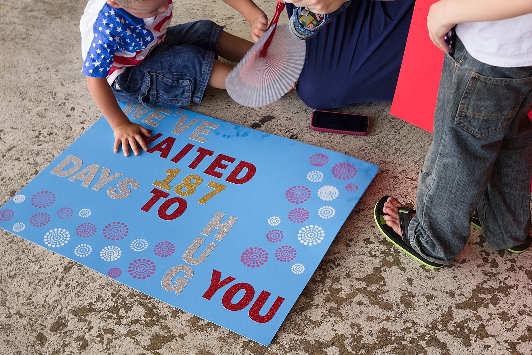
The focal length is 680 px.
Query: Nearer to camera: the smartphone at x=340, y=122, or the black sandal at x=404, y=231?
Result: black sandal
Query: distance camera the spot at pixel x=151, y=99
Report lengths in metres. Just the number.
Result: 1.68
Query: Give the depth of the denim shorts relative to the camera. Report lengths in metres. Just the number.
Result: 1.66
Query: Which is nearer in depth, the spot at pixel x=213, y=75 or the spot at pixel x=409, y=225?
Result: spot at pixel x=409, y=225
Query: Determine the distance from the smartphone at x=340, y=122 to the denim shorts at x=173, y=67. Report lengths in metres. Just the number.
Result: 0.43
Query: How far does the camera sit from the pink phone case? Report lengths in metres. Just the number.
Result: 1.61
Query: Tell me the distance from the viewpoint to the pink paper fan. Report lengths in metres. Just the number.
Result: 1.52
